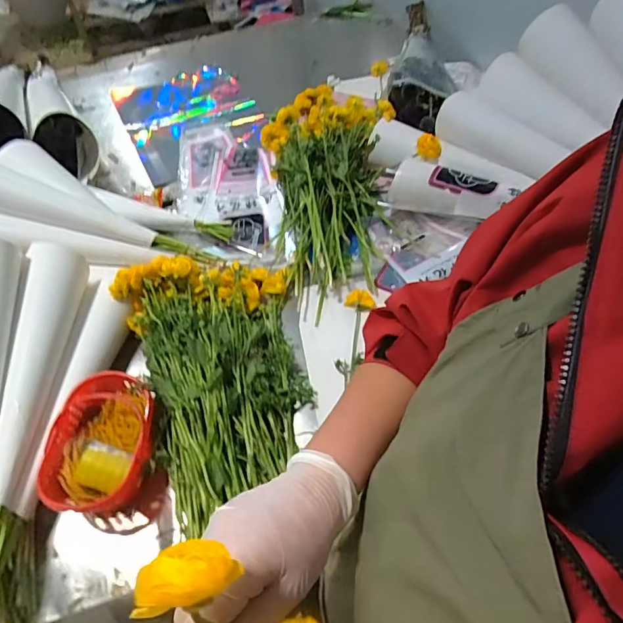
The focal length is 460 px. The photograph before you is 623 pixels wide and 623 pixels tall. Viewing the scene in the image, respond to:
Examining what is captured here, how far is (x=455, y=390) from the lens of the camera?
278 millimetres

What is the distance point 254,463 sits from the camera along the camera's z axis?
2.232ft

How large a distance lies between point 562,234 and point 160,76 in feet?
5.265

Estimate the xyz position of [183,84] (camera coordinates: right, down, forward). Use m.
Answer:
(-0.385, -0.685, 1.375)

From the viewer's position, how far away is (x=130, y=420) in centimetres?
72.5

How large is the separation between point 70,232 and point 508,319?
2.842 feet

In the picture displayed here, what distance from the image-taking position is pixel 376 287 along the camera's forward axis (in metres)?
0.889

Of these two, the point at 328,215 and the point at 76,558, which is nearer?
the point at 76,558

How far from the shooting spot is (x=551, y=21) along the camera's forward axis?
0.863 meters

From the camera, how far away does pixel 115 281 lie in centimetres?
81.1

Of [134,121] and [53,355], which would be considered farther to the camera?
[134,121]

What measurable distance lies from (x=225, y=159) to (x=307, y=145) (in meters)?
0.283

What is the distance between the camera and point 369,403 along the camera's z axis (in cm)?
38.6

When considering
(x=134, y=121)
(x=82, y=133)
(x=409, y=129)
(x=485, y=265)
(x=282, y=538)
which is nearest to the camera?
(x=282, y=538)

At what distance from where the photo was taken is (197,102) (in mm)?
1366

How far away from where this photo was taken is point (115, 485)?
2.208 ft

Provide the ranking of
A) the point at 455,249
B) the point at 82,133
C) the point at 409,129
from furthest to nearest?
the point at 82,133, the point at 409,129, the point at 455,249

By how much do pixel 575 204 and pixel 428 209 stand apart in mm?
708

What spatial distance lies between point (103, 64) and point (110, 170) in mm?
491

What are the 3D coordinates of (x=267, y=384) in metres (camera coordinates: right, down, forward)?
(-0.072, 0.120, 0.749)

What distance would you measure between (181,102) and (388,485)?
1.387 metres

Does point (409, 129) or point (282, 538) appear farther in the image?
point (409, 129)

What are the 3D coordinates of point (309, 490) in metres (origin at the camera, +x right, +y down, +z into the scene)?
(-0.001, 0.121, 0.308)
